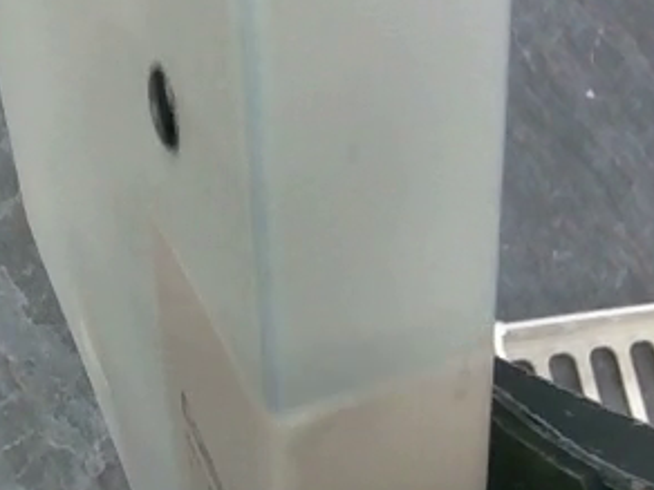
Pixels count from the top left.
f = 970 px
The range from the camera to the point at <343, 180> is 2.8 in.
From where the picture was taken, the point at <498, 430> is about 3.9 in away.
The point at <402, 206> sits 2.9 in from the camera.
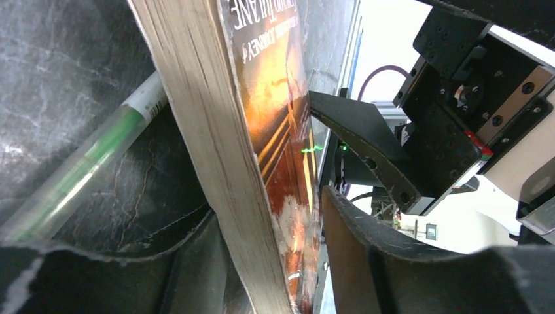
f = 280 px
The range from the camera to the point at <44, 174> is 2.9 in.
From where the picture was taken, the point at <125, 127> is about 3.6 in away.
The point at <403, 44> sits 21.1 in from the camera.
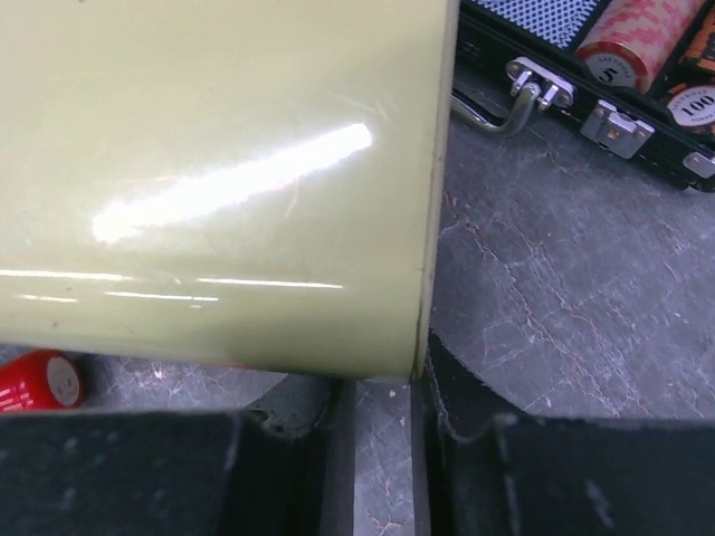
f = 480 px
The range from the camera to the point at <709, 56> is 8.5 in.
From where the picture was taken, the point at <335, 246> is about 3.6 in away.
The point at <425, 83> sits 3.6 in from the camera.
